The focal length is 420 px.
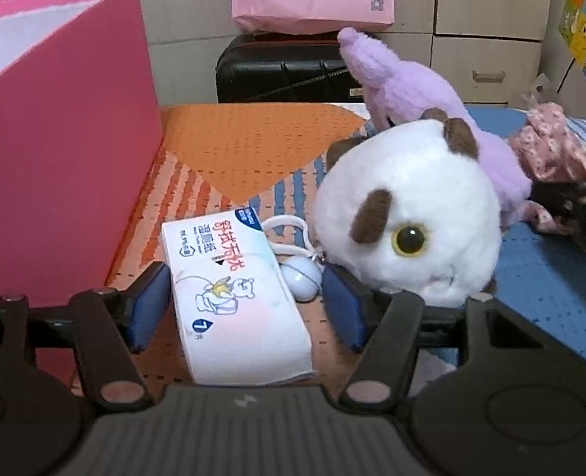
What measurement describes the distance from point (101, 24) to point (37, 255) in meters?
0.108

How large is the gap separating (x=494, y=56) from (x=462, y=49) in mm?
102

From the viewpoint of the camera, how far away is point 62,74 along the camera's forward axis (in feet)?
0.421

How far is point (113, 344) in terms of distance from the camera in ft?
0.250

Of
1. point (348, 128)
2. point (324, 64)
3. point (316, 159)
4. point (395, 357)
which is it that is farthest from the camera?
point (324, 64)

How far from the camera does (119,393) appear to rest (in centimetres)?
6.0

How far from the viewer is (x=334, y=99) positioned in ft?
2.476

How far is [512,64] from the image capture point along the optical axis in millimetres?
947

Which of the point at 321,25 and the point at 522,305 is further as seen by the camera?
the point at 321,25

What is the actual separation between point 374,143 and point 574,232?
0.119 meters

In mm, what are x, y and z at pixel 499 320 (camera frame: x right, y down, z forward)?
(49, 21, 90)

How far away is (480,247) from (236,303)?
0.282 ft

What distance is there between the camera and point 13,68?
0.097m

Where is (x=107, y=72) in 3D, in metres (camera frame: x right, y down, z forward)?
(-0.085, -0.075, 0.168)

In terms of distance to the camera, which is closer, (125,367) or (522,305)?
(125,367)

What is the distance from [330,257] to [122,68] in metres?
0.140

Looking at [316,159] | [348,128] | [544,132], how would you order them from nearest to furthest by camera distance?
[544,132] → [316,159] → [348,128]

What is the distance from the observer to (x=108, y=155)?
0.179m

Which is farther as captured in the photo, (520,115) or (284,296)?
(520,115)

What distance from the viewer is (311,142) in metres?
0.266

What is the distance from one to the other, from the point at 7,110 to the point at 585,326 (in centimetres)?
24.0

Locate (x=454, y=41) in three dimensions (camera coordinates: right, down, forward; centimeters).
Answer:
(41.4, -46.5, 90.2)

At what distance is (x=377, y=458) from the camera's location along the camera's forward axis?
0.167ft
